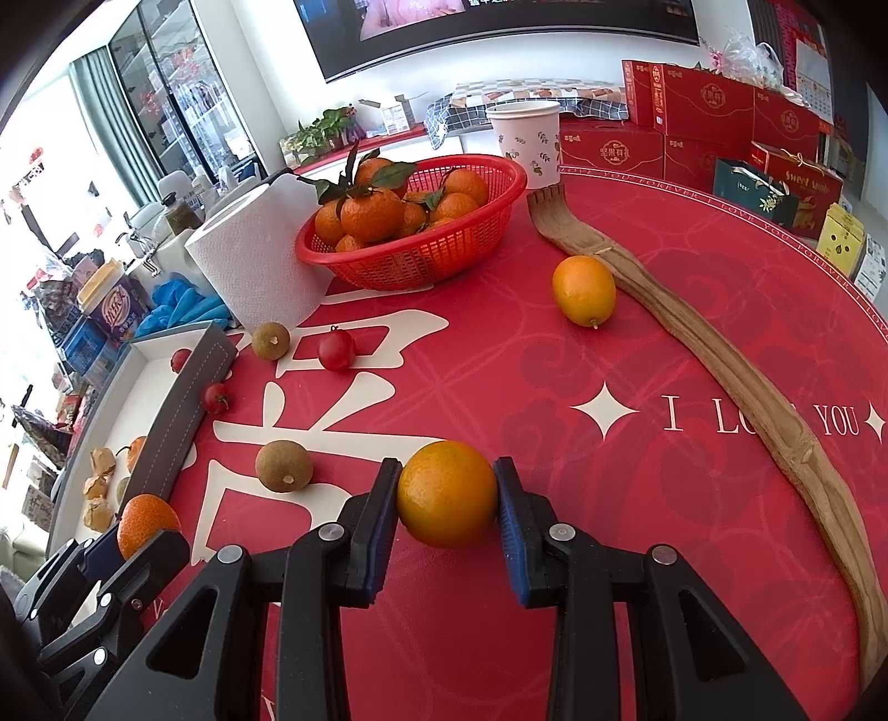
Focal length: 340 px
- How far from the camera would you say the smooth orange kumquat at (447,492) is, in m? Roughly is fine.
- Around 0.09 m.
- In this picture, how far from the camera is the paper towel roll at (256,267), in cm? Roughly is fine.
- It's about 19 cm away.
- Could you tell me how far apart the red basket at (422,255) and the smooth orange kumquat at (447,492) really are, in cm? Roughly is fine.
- 14 cm
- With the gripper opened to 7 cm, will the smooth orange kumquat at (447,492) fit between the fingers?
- Yes.
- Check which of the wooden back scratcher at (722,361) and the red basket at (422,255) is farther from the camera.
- The red basket is the farther one.
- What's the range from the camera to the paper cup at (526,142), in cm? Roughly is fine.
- 25 cm.
